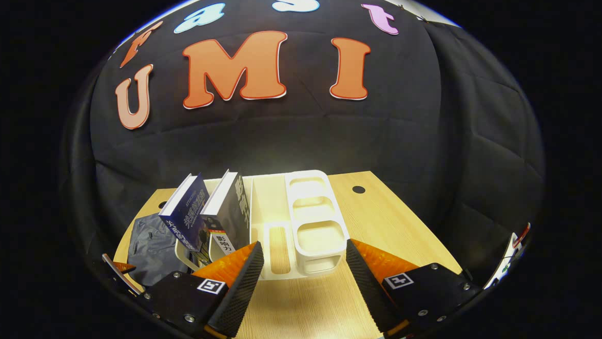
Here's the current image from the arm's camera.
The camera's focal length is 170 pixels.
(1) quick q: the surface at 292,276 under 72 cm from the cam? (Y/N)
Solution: Y
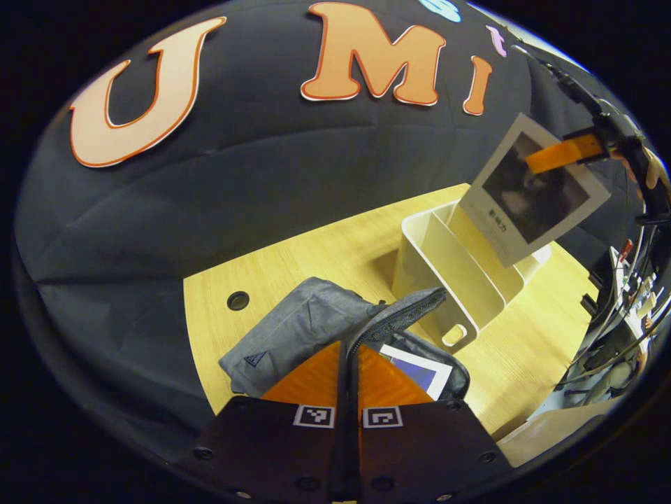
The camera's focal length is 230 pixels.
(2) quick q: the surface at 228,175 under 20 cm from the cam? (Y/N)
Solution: N
